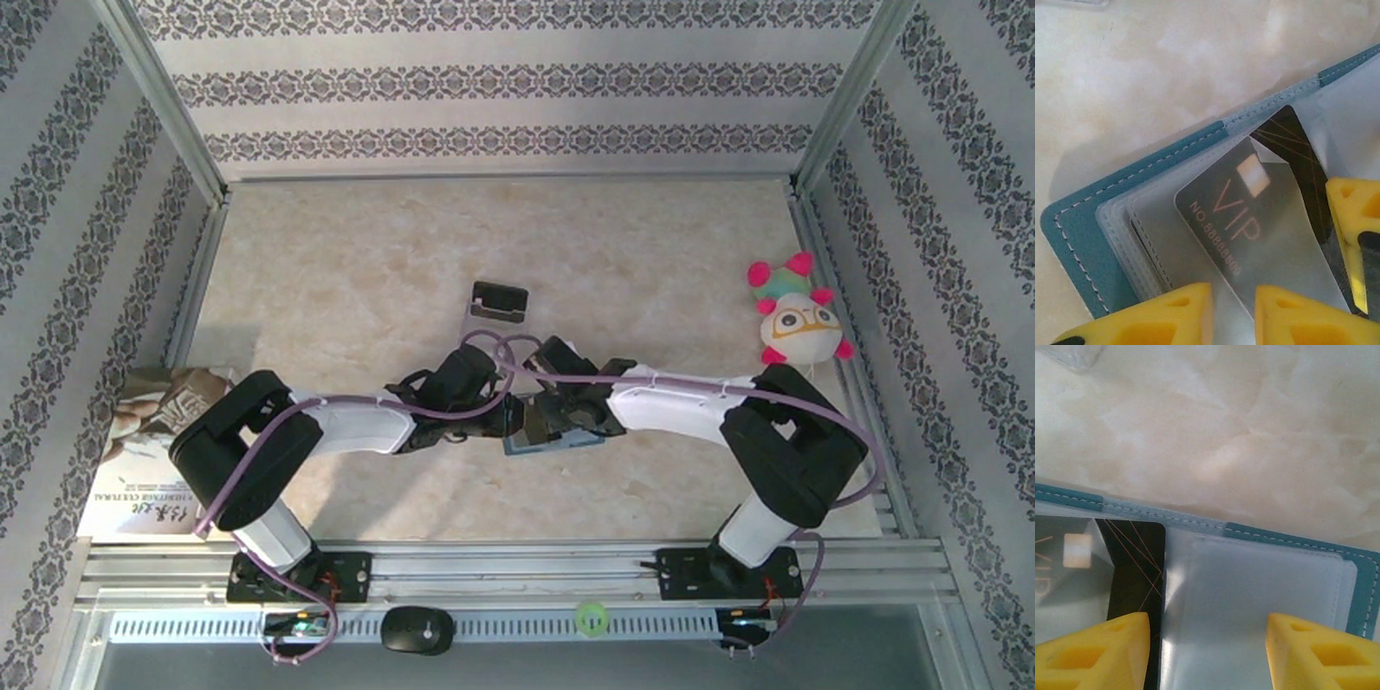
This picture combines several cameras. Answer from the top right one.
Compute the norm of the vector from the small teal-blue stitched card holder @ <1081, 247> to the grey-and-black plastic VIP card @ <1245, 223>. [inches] approx. 1.8 inches
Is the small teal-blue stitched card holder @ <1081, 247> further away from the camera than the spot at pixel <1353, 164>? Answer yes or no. no
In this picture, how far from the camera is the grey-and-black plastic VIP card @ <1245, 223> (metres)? approx. 0.106 metres
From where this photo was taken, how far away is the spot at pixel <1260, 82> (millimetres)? approx. 122 millimetres
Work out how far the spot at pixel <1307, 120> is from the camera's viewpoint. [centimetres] approx. 12.4 centimetres
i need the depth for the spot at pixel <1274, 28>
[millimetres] approx. 126 millimetres
